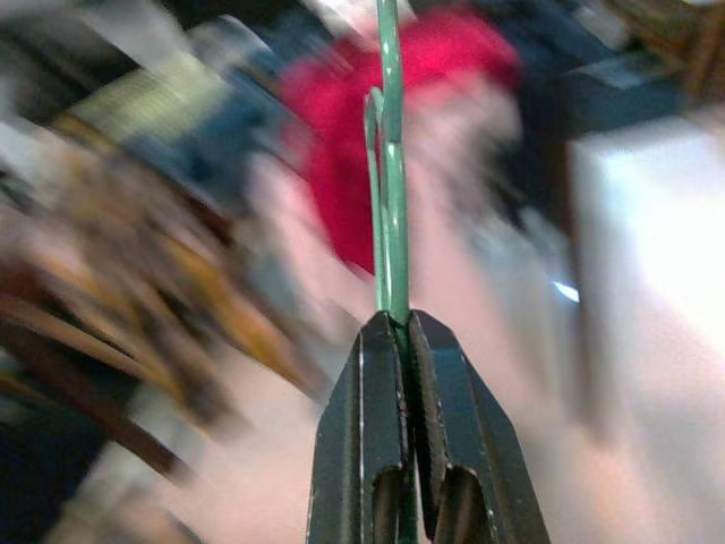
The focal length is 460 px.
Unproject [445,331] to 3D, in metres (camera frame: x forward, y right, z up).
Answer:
(0.093, 0.017, -0.014)

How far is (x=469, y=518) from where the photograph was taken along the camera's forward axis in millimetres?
65

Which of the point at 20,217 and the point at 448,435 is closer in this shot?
the point at 448,435

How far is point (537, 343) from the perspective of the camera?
32.31 inches

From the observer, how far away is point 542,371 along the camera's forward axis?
2.697 ft

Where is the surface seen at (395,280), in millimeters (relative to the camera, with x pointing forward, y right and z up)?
(104, 8, -4)

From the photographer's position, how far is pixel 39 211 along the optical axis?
0.844 meters

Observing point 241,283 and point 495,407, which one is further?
point 241,283

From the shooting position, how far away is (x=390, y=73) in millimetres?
109

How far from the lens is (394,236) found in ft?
0.352

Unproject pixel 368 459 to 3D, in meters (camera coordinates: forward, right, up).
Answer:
(0.065, 0.001, -0.028)

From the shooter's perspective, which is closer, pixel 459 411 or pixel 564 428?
pixel 459 411

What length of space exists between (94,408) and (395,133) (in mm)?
1117

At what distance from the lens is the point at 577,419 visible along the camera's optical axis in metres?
0.818

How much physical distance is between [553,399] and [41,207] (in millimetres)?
1000

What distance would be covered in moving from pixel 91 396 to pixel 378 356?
3.635 feet

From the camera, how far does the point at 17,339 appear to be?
2.979ft

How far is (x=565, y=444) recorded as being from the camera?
819 millimetres

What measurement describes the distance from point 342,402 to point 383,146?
0.061 metres
